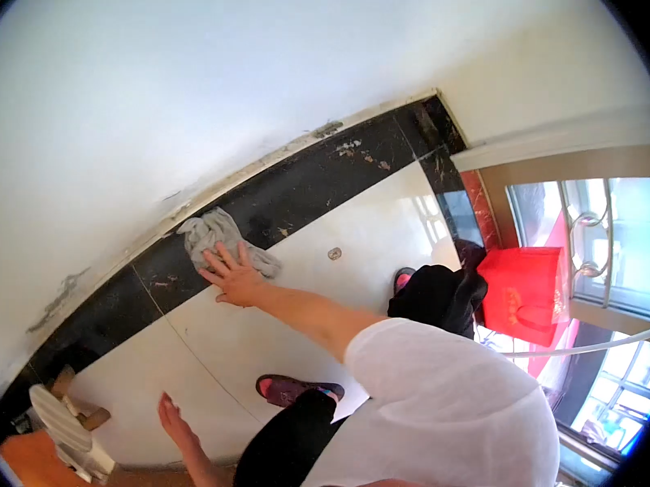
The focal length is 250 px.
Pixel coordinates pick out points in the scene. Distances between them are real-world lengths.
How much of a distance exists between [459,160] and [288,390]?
836 millimetres

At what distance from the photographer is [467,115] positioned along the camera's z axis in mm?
565

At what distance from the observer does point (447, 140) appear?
683mm

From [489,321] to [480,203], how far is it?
0.43m

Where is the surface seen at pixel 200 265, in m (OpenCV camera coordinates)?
(-0.281, 0.051, 0.514)

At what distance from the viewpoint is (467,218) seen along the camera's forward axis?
95.2 centimetres

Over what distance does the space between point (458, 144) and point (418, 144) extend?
131 millimetres

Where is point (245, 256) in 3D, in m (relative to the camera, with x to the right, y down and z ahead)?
(-0.176, 0.028, 0.529)

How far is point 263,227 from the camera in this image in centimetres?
56.3

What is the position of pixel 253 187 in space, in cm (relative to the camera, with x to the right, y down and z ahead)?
(-16.3, -12.9, 54.9)

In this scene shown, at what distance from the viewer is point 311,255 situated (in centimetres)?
60.1

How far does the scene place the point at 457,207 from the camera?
3.154 feet

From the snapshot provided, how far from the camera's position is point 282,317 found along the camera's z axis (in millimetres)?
406

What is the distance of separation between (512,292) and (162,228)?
101.3 centimetres

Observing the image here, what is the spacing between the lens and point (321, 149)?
58.3 centimetres

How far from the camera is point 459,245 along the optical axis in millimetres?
747

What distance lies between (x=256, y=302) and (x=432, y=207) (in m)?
0.97
